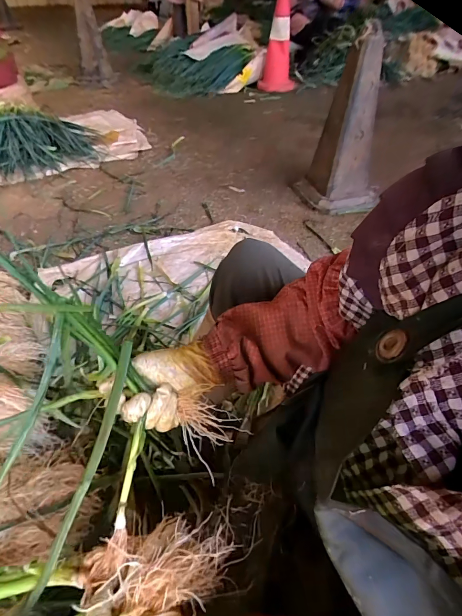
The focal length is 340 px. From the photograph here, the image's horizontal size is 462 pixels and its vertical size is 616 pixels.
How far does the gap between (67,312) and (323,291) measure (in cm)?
29.6

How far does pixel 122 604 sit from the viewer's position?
33.4cm

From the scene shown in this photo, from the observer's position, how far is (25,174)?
1.675m

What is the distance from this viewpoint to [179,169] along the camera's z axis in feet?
6.023

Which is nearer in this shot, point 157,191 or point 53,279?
point 53,279

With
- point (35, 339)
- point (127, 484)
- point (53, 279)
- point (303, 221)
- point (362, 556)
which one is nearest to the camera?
point (362, 556)

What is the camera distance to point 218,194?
161.3cm

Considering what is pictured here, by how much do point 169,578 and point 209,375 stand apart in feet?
0.649

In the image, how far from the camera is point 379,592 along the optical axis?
0.619ft

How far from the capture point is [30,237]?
50.22 inches

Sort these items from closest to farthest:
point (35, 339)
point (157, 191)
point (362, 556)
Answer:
point (362, 556)
point (35, 339)
point (157, 191)

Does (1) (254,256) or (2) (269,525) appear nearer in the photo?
(2) (269,525)

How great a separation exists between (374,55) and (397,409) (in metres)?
1.459

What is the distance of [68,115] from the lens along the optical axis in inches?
94.15

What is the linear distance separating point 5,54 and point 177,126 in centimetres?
105.2

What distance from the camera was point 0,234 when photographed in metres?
1.332

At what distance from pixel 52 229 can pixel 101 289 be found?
464 mm

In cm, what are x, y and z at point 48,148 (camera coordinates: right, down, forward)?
(-92.9, -81.3, 173.9)

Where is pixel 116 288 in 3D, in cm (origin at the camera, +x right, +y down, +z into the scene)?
(-36.8, -6.2, 110.0)

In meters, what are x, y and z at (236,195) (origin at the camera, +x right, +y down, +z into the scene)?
(0.023, -0.527, 1.595)

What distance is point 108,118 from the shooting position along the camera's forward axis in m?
2.232

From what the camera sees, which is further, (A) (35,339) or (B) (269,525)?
(A) (35,339)

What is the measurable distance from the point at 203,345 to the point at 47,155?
1776 mm
